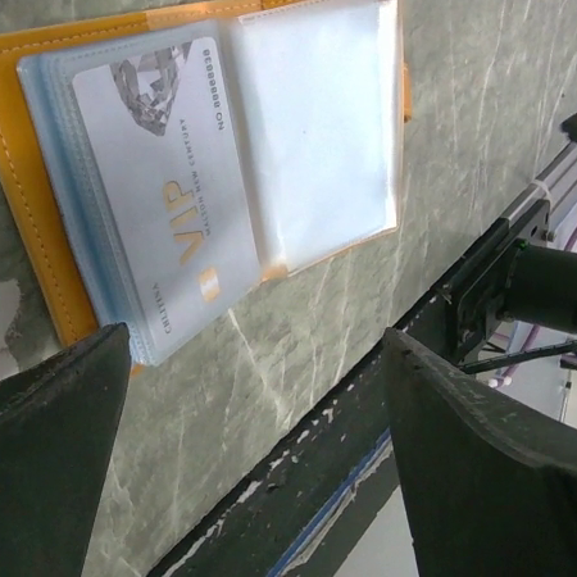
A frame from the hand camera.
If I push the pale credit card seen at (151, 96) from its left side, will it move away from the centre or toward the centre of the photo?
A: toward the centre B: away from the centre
A
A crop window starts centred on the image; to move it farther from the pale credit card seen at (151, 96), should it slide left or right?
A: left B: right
B
